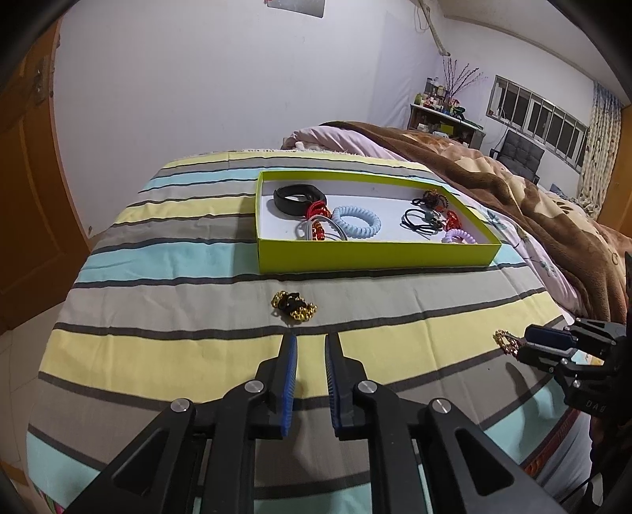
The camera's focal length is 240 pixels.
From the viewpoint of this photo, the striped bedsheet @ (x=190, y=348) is 14.3 cm away.
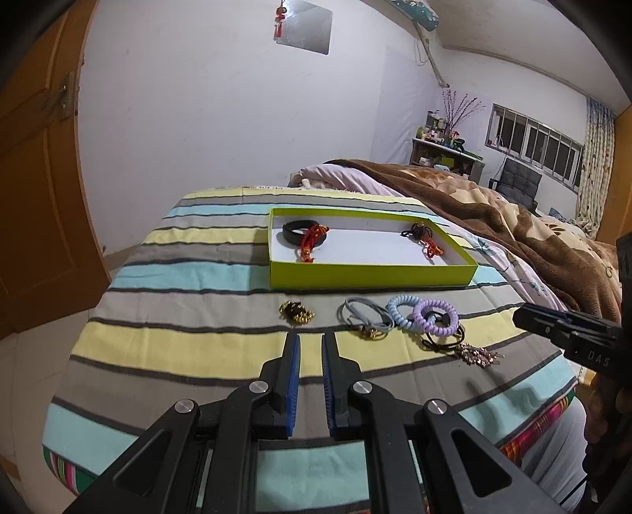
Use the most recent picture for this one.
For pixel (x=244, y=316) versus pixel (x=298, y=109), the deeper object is pixel (x=298, y=109).
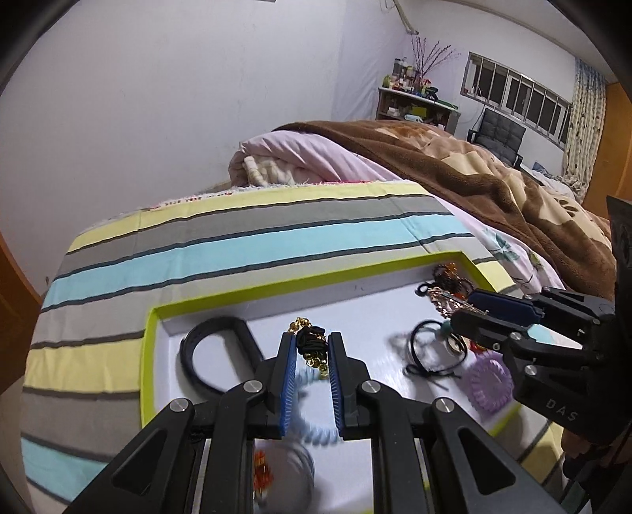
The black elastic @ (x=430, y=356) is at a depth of 16.9 cm.
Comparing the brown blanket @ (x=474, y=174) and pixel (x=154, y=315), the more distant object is the brown blanket @ (x=474, y=174).
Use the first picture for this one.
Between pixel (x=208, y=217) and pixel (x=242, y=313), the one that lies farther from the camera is pixel (x=208, y=217).
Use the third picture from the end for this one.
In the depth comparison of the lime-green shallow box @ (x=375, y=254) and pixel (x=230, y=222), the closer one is the lime-green shallow box @ (x=375, y=254).
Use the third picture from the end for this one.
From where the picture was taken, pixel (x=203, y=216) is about 25.4 cm away.
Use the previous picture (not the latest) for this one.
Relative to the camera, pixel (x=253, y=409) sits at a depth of 6.8 cm.
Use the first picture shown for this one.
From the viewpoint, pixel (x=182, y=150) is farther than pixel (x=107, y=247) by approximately 79.3 cm.
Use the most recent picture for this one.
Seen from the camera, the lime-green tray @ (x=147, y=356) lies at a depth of 11.9 cm.
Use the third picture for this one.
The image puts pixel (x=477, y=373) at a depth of 14.8 cm.
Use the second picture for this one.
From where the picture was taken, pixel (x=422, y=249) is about 36.7 cm away.
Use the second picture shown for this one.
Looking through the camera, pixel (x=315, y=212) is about 36.8 cm away.
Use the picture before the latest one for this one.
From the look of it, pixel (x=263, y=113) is 115.4 cm from the camera.
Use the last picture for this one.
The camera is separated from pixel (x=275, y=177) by 53.4 cm.
